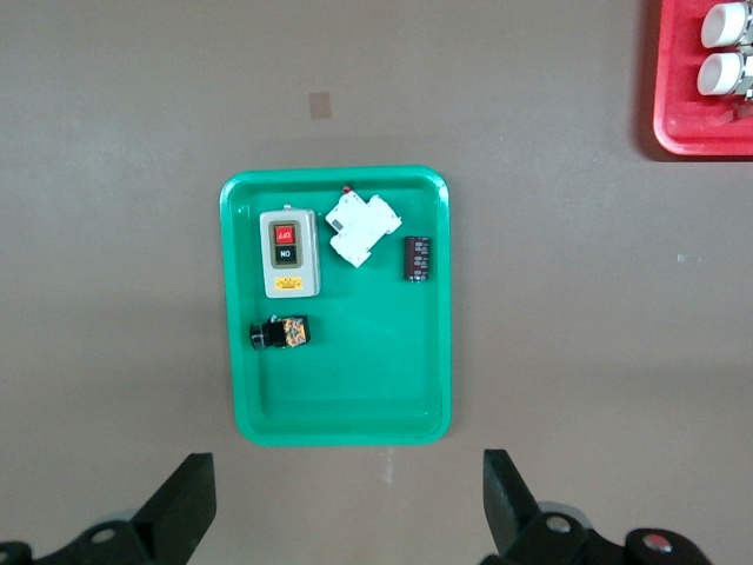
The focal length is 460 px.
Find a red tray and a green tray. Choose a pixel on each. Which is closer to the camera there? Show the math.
Red tray: at (694, 124), depth ≈ 52.2 cm
Green tray: at (370, 383), depth ≈ 57.7 cm
Comparison: 52.2 < 57.7
Closer to the camera: red tray
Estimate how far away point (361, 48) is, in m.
0.518
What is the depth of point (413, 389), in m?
0.575
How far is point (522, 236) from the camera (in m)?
0.544
